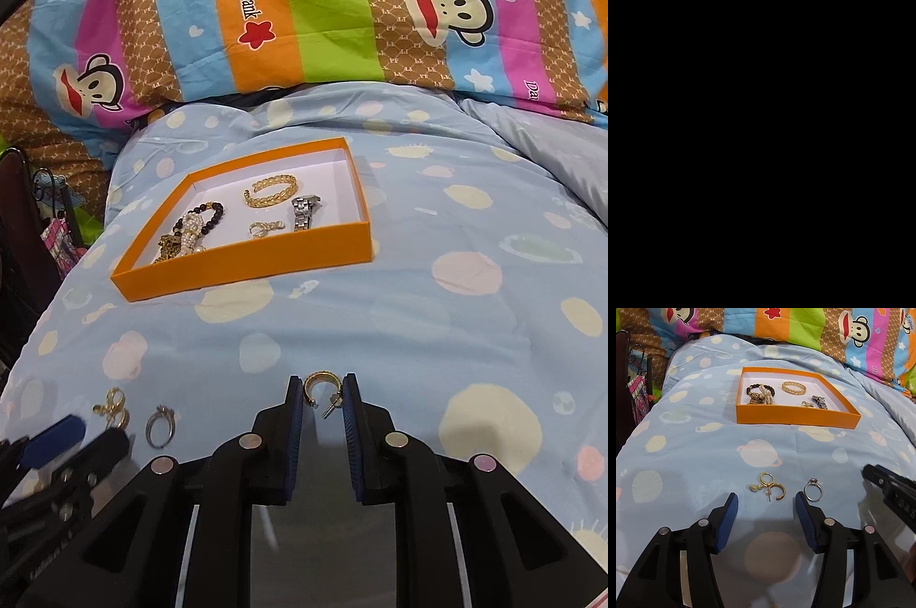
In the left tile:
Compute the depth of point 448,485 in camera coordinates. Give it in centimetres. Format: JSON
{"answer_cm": 5.9}
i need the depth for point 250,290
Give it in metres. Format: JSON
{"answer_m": 0.187}
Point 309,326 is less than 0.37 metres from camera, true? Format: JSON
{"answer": true}
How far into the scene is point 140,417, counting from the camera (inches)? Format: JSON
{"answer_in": 5.6}
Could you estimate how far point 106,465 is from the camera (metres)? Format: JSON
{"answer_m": 0.102}
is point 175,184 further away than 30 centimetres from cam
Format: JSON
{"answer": true}
